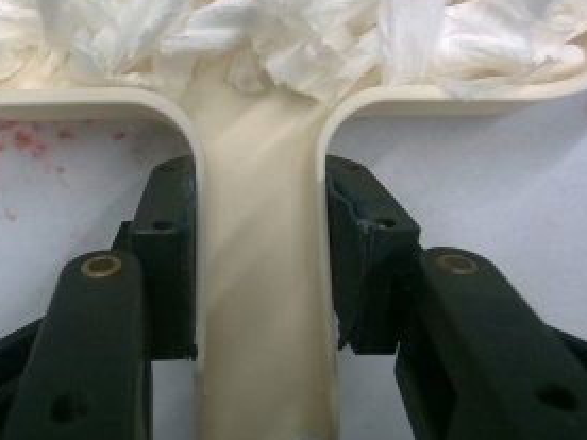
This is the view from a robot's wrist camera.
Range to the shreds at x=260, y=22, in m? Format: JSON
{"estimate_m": 0.090}
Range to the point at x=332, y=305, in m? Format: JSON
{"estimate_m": 0.092}
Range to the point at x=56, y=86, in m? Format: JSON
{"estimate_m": 0.092}
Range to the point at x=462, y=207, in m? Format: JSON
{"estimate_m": 0.115}
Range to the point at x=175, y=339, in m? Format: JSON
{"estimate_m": 0.076}
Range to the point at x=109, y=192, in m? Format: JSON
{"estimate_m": 0.106}
